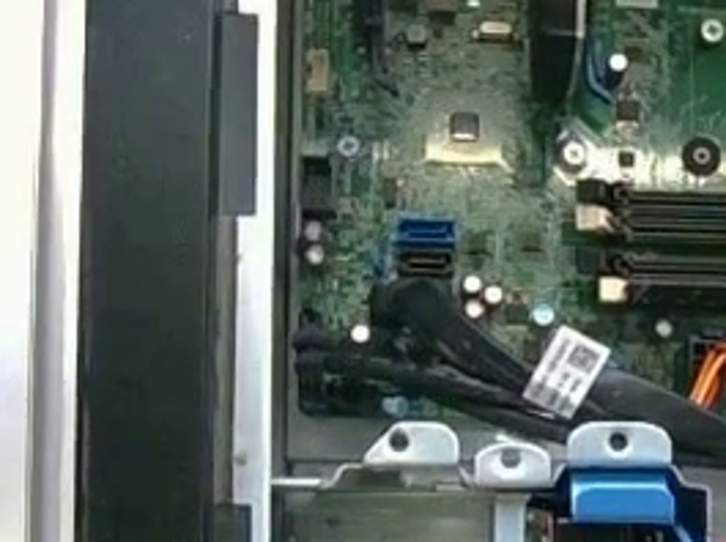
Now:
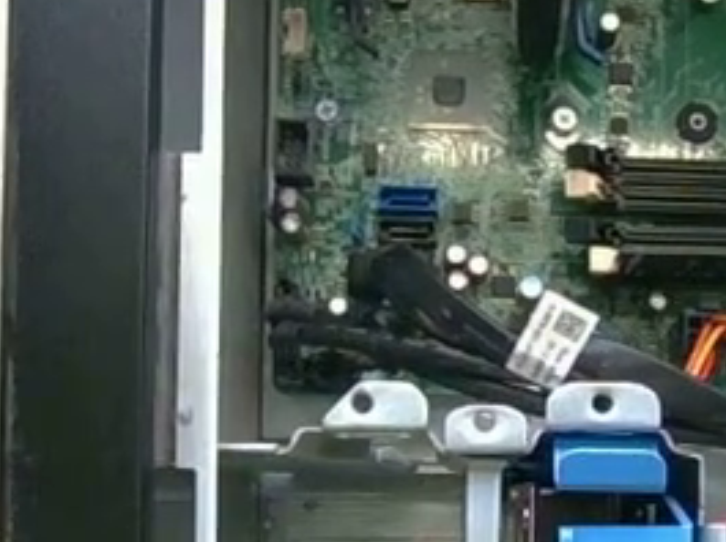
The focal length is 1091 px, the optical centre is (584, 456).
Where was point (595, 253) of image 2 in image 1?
[605, 283]
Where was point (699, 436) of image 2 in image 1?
[704, 460]
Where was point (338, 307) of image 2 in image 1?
[360, 335]
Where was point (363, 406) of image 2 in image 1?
[399, 445]
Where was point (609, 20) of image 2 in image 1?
[617, 60]
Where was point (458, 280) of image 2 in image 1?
[474, 309]
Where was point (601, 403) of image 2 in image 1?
[616, 442]
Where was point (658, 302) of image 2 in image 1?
[664, 329]
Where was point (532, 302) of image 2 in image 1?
[545, 330]
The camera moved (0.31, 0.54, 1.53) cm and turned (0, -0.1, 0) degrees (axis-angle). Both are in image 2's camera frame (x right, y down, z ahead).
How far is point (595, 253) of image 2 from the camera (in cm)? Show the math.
Same point in image 1: (605, 283)
Lens distortion: small
With the camera's turn undone = (605, 283) rotated by (0, 0.1, 0) degrees = (607, 283)
Shift in y = 283 − 253 = 30 px
Pixels from centre = 283 − 456 = -173 px
Depth = (focal length × move down − pixels from centre × move ahead) ÷ shift = (1091 × 0.54 − (-173) × 1.53) ÷ 30 = (589.14 − (-264.69)) ÷ 30 = 853.83 ÷ 30 = 28.5 cm
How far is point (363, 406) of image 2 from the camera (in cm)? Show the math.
Same point in image 1: (399, 445)
Lens distortion: small
With the camera's turn undone = (399, 445) rotated by (0, 0.1, 0) degrees = (401, 445)
Shift in y = 445 − 406 = 39 px
Pixels from centre = 445 − 456 = -11 px
Depth = (focal length × move down − pixels from centre × move ahead) ÷ shift = (1091 × 0.54 − (-11) × 1.53) ÷ 39 = (589.14 − (-16.83)) ÷ 39 = 605.97 ÷ 39 = 15.5 cm
